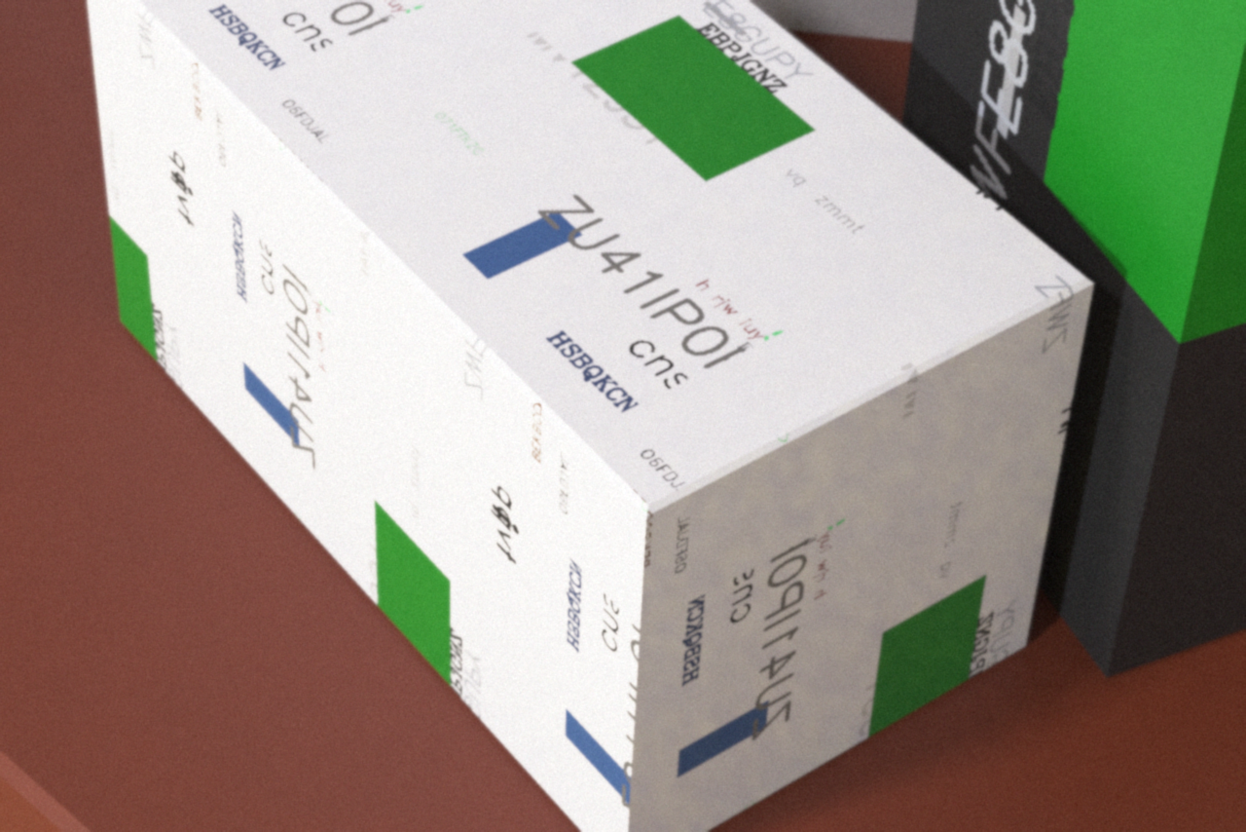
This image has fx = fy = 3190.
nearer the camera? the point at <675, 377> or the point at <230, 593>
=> the point at <675, 377>
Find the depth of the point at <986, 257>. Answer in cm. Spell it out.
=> forty-three centimetres
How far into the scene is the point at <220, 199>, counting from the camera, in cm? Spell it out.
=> forty-six centimetres
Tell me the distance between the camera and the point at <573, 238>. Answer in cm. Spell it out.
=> forty-three centimetres
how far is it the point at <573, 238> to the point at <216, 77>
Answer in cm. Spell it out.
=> six centimetres
